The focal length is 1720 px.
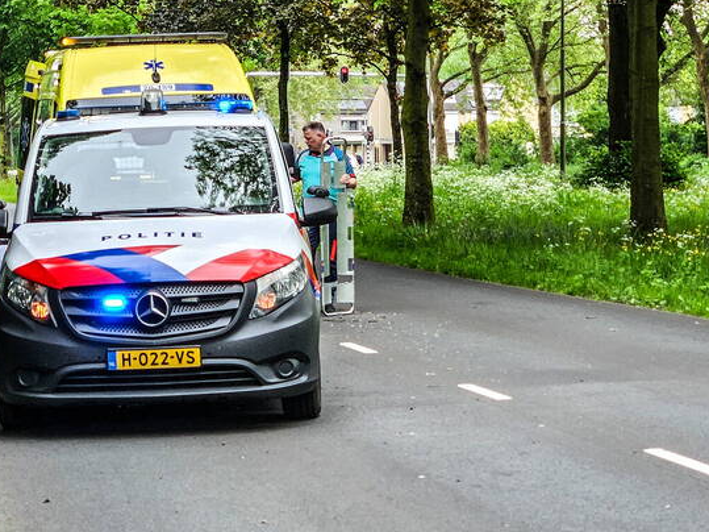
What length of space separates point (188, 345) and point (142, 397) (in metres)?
0.41

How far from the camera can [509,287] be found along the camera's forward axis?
813 inches

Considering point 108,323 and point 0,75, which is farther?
point 0,75

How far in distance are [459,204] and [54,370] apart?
2355 centimetres

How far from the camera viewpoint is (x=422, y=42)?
27.6 metres

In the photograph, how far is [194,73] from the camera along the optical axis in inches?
819

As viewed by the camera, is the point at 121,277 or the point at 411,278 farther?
the point at 411,278

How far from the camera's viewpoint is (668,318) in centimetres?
1703

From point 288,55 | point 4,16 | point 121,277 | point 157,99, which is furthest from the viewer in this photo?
point 4,16

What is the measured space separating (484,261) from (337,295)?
20.4ft

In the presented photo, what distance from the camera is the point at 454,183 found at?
42.1 metres

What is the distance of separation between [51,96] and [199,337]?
12873 millimetres

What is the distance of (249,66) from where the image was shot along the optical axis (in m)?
45.4

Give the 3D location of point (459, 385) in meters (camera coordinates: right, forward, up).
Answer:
(0.75, 12.29, -0.85)

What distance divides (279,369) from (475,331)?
5614 mm

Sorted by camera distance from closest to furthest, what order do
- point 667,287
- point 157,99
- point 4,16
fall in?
point 157,99
point 667,287
point 4,16

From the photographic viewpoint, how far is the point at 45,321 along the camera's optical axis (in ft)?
33.3

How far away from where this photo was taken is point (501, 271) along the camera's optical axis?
2191 centimetres

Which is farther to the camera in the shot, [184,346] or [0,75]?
[0,75]

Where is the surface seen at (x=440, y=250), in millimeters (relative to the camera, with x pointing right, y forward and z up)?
(1240, 24887, 219)

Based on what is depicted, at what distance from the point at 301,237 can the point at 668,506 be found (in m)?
3.69

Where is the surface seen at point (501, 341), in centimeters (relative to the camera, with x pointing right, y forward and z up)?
(128, 1493, -66)

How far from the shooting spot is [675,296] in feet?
60.1
